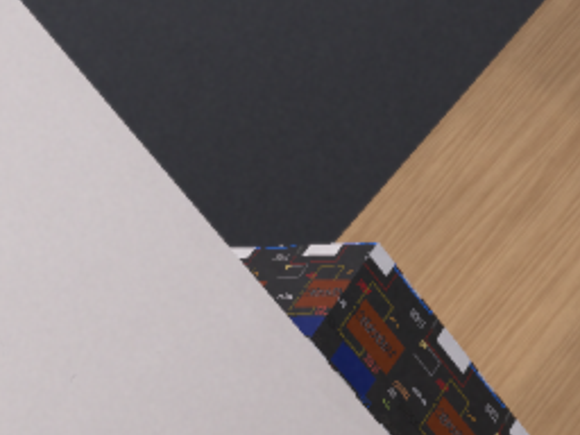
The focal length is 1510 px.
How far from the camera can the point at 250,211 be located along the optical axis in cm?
285.4

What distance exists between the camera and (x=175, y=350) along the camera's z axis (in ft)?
1.313

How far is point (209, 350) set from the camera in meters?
0.407

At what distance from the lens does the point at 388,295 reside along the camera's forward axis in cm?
54.9
